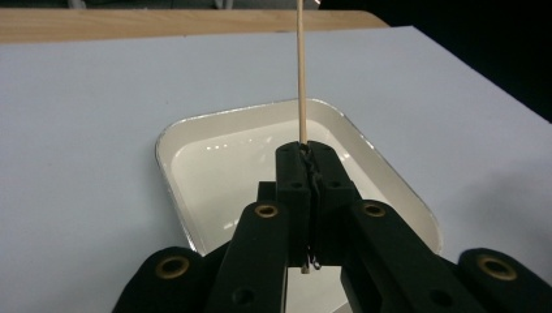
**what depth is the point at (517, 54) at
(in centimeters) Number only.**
65.5

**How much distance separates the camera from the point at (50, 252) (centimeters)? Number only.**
13.7

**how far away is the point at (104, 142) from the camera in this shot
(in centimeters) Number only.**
18.4

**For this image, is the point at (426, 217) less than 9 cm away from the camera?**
No.

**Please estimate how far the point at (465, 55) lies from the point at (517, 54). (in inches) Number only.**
4.6

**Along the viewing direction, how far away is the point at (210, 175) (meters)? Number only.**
0.187

